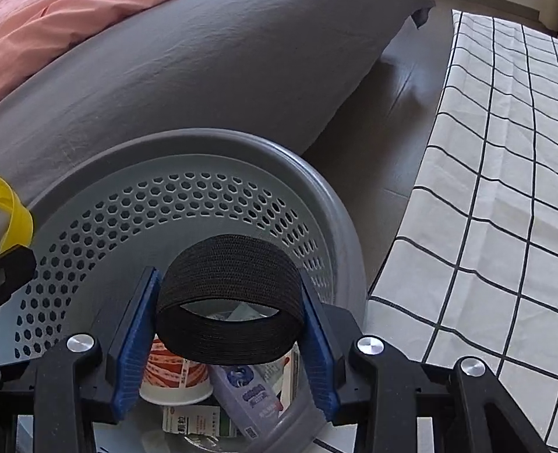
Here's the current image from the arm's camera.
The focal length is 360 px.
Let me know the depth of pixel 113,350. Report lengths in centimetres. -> 7.6
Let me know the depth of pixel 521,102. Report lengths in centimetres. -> 26.1
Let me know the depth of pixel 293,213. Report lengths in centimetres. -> 25.0
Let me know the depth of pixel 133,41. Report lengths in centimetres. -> 36.3
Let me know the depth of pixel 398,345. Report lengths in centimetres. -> 16.7
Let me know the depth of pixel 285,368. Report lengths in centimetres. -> 36.7
